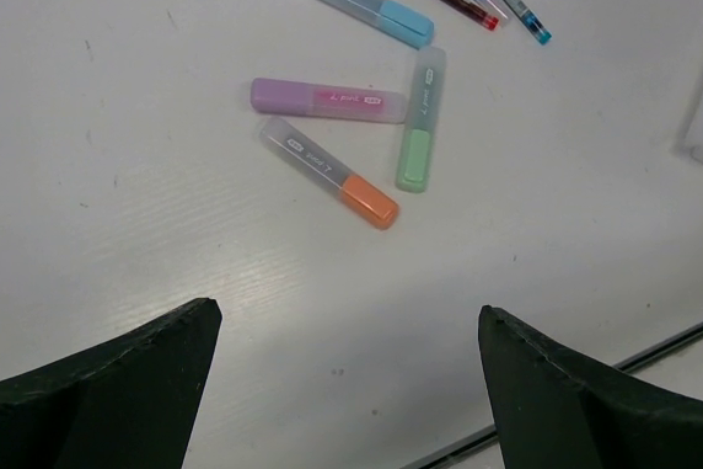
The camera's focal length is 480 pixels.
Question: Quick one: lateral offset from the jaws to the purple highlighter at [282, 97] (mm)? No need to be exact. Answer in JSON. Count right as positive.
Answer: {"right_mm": -57}

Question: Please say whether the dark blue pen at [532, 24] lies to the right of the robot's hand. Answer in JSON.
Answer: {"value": true}

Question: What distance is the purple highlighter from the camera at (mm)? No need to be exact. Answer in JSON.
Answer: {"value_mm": 355}

